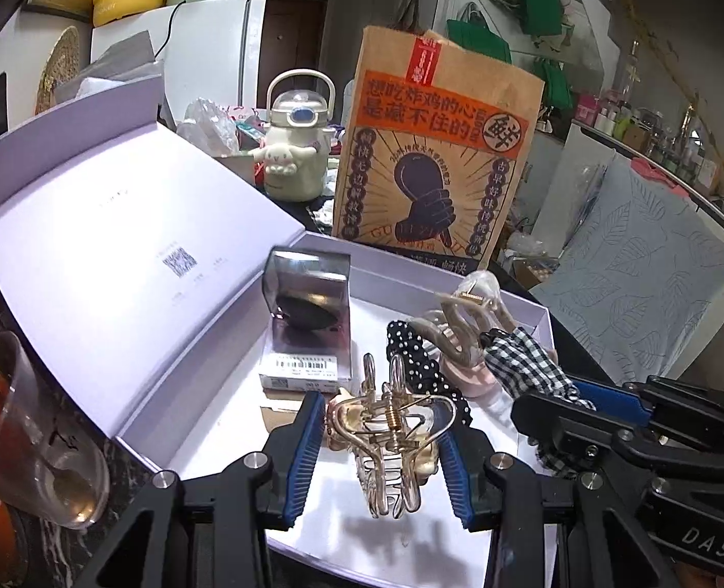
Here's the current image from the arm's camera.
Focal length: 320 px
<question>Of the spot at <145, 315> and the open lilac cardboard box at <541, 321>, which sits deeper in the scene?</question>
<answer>open lilac cardboard box at <541, 321></answer>
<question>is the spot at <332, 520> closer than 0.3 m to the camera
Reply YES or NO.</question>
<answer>YES</answer>
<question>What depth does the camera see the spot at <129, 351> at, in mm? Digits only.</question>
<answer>138</answer>
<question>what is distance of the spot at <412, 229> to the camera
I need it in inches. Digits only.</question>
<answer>10.6</answer>
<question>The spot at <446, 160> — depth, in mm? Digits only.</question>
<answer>233</answer>
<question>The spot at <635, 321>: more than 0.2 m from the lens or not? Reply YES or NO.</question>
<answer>YES</answer>
